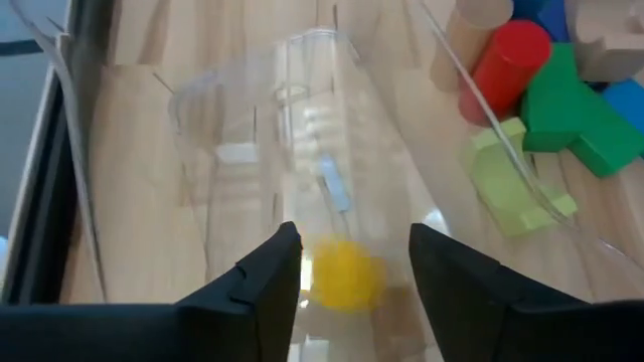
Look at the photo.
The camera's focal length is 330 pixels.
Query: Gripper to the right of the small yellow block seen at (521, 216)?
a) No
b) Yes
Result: a
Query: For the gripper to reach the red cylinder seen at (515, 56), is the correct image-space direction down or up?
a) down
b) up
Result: b
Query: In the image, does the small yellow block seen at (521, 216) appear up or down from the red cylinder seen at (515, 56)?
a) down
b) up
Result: a
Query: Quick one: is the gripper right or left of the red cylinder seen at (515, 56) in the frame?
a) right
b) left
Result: b
